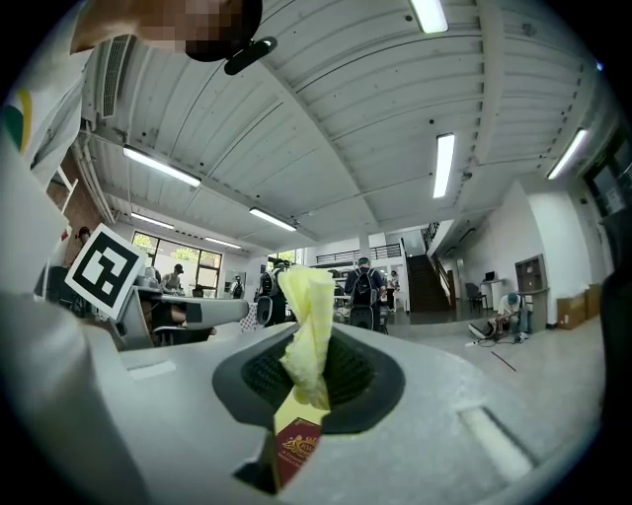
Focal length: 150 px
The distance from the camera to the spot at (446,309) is 3.6 m.
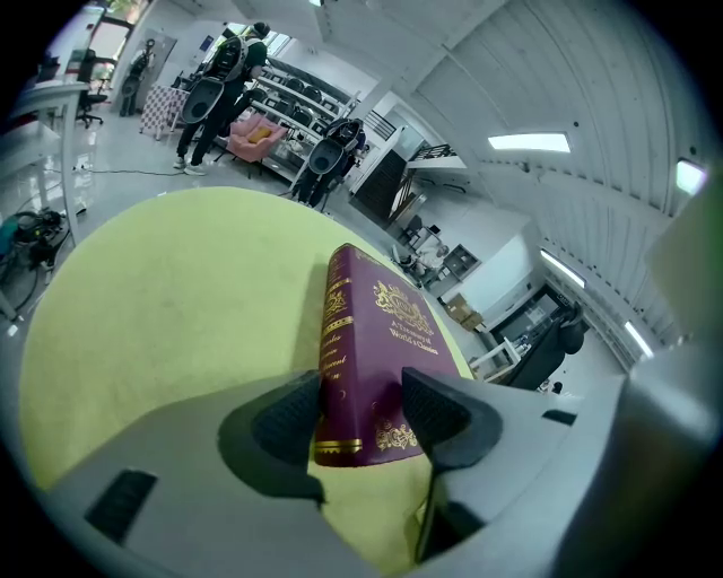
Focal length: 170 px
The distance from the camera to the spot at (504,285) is 3.4 m.
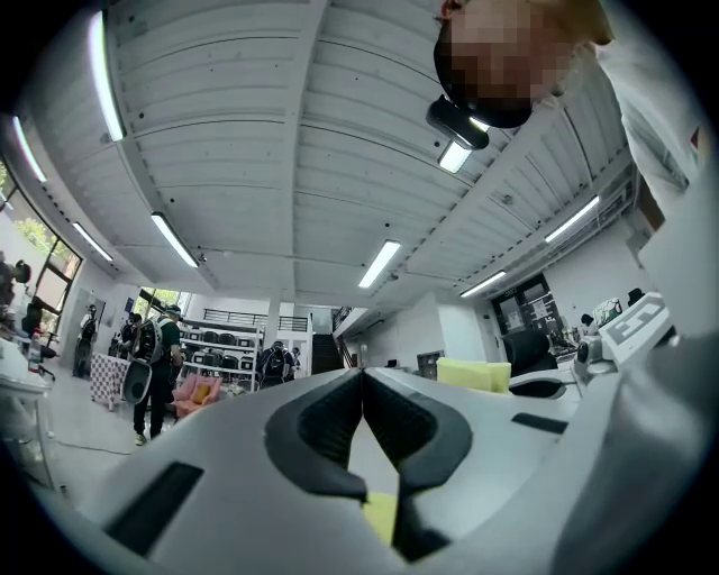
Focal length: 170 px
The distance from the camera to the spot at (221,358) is 2.4 m.
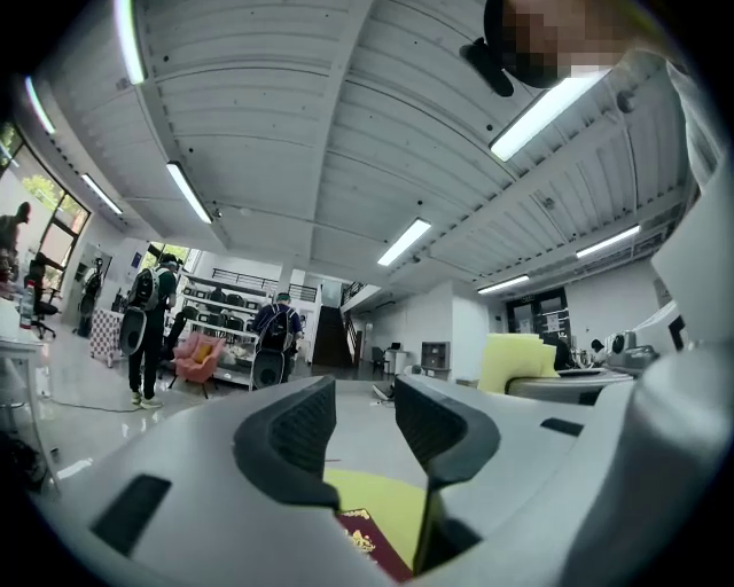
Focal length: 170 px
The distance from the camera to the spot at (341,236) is 2.8 m.
